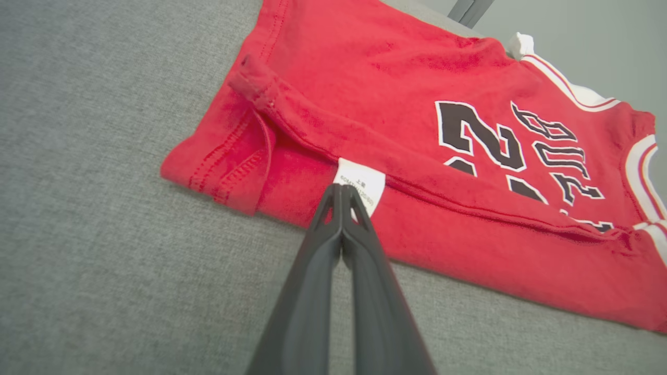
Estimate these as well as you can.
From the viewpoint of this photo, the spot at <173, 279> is 4.0 inches away.
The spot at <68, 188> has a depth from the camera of 4.0 inches.
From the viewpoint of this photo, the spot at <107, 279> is 3.7 inches away.
